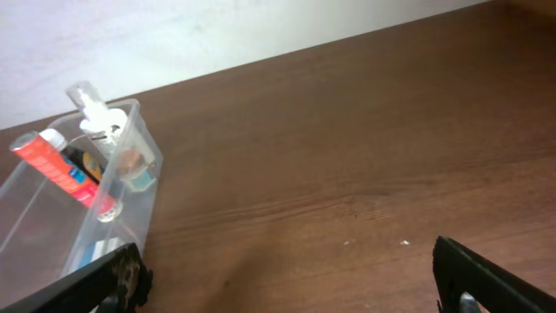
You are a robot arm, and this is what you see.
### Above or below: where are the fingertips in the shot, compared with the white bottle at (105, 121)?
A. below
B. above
A

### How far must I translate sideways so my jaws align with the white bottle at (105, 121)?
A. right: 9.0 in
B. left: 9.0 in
B

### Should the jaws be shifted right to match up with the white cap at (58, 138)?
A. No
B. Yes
A

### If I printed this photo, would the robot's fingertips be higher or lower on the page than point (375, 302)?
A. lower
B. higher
B

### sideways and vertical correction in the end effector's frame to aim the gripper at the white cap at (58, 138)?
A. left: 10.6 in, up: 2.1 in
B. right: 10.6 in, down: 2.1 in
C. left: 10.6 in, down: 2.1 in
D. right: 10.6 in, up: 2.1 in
C

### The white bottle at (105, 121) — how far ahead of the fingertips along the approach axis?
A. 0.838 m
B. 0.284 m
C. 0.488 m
B

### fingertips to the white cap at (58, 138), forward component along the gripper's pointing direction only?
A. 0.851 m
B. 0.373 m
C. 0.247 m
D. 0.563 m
C

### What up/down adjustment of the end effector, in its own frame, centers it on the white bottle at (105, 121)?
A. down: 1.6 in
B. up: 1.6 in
A

